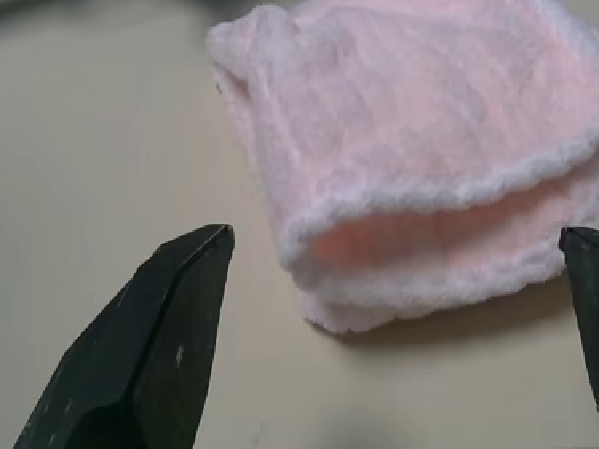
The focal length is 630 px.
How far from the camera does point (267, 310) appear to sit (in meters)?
0.197

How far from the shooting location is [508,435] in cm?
15.8

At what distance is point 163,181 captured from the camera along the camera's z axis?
249 millimetres

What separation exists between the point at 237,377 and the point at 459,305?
66 mm

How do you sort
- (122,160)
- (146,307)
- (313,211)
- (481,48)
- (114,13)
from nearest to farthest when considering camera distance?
(146,307), (313,211), (481,48), (122,160), (114,13)

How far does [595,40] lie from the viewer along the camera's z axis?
0.614ft

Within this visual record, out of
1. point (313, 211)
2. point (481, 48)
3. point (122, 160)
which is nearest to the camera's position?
point (313, 211)

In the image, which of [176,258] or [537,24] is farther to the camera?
[537,24]

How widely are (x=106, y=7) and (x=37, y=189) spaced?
6.33 inches

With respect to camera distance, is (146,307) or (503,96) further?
(503,96)

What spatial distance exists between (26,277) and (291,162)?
110mm

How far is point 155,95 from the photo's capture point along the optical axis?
0.964 ft

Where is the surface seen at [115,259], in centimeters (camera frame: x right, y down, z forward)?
(-6.3, 1.2, 22.2)

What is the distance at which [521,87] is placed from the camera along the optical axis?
18.5 cm

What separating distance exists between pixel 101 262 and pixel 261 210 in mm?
58

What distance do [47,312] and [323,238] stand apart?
105 mm

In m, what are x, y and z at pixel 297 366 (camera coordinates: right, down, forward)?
(0.000, 0.040, 0.182)

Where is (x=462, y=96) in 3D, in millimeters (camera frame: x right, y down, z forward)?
(49, -38, 185)

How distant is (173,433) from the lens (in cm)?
9.2

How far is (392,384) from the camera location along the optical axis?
173 millimetres

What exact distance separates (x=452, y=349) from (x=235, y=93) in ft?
0.470

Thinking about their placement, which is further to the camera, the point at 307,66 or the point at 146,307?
the point at 307,66

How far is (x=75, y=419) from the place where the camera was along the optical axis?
7.4cm
